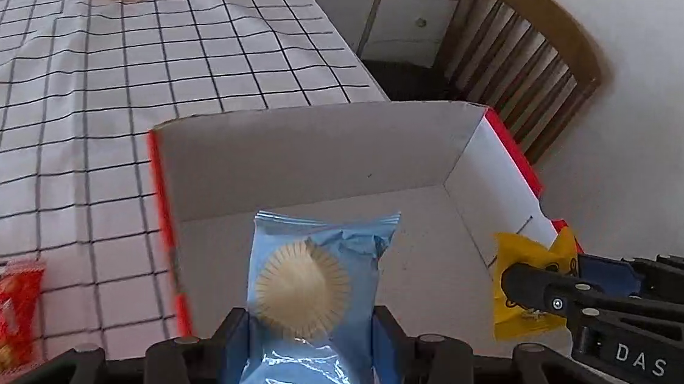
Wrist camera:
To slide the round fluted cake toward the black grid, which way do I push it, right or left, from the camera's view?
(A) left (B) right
A
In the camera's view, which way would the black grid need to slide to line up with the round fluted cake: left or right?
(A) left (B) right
B
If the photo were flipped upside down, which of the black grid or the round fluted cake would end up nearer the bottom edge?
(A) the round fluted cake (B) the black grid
B
